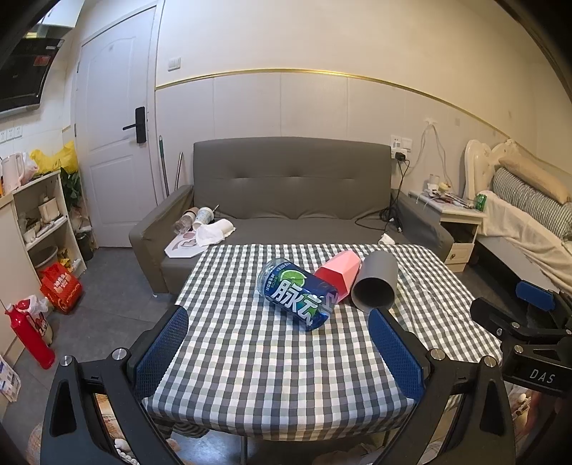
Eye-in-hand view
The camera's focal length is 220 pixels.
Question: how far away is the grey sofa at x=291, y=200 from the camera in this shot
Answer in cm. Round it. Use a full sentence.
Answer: The distance between the lens and the grey sofa at x=291, y=200 is 120 cm.

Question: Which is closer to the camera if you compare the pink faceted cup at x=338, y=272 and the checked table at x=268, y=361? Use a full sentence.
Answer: Of the pink faceted cup at x=338, y=272 and the checked table at x=268, y=361, nearest the camera position is the checked table.

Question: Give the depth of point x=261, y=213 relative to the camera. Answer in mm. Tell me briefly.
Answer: The z-distance from the camera to point x=261, y=213 is 1226 mm.

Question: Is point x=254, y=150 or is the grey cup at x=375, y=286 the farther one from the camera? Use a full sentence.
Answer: Between point x=254, y=150 and the grey cup at x=375, y=286, the more distant from the lens is point x=254, y=150.

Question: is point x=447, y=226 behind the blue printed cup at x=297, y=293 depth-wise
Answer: yep

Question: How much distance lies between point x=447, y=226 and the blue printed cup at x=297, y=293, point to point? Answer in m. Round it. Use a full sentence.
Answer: The blue printed cup at x=297, y=293 lies at a distance from point x=447, y=226 of about 1.48 m.

